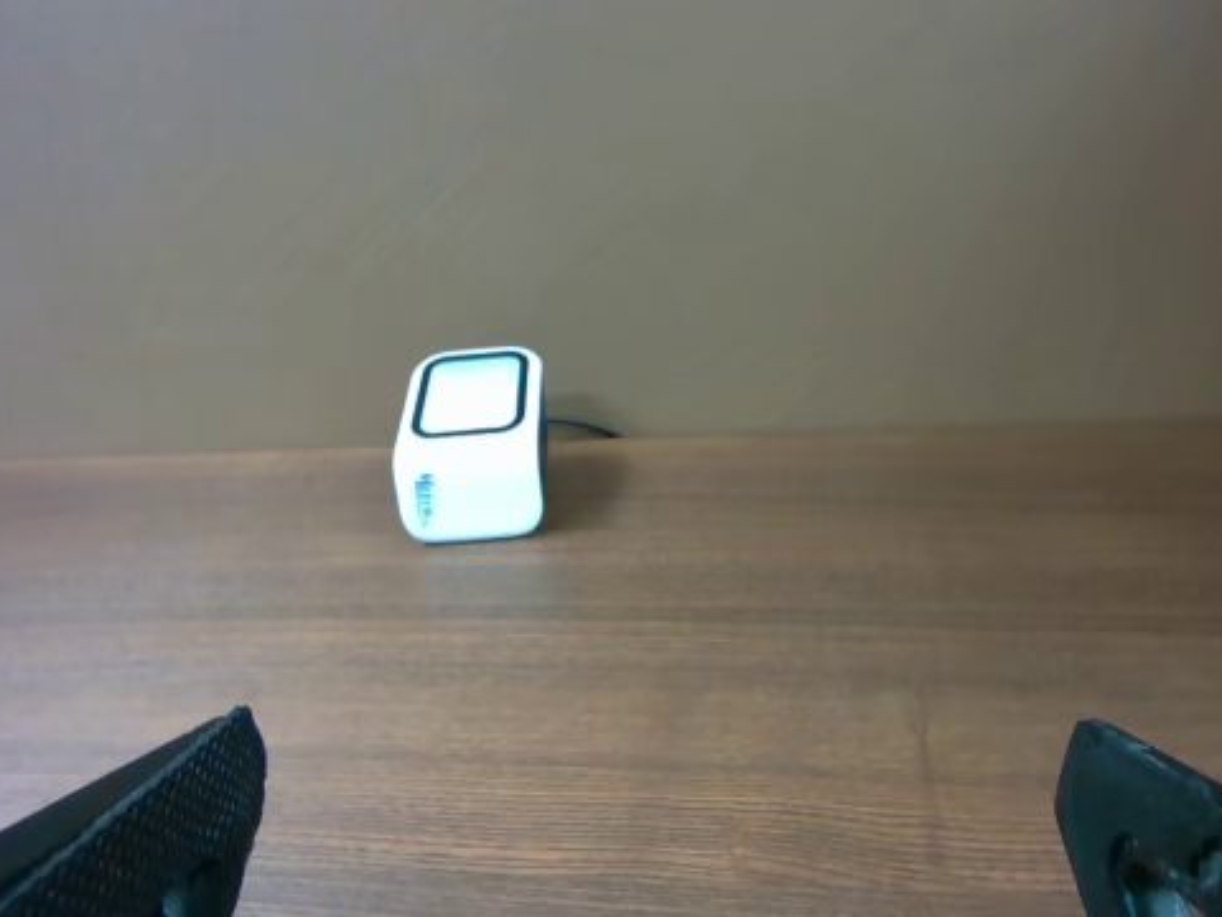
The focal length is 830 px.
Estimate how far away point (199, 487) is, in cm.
62.5
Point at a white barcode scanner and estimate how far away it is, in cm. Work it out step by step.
Pixel: (469, 449)
Opposite edges: (395, 444), (543, 444)
Size in the image = 543 - 395 = 148 px
Actual size ≈ 9.2 cm
Depth = focal length × actual size / size in the image = 830 × 9.2 / 148 = 51.6 cm
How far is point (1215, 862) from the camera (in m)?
0.07
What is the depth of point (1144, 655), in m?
0.38
